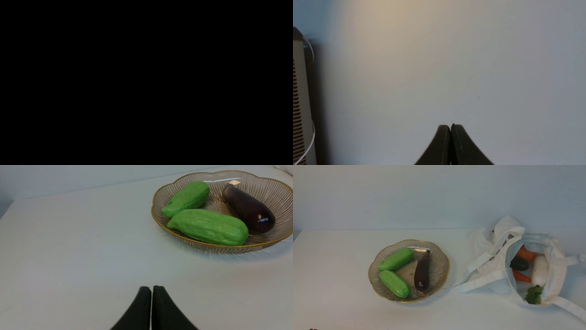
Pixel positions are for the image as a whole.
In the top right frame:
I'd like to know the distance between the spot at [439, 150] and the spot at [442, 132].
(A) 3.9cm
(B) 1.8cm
(B) 1.8cm

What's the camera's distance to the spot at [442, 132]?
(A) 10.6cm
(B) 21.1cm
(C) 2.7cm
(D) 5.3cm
(A) 10.6cm

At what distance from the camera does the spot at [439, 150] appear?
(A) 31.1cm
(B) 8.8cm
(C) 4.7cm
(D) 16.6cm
(B) 8.8cm

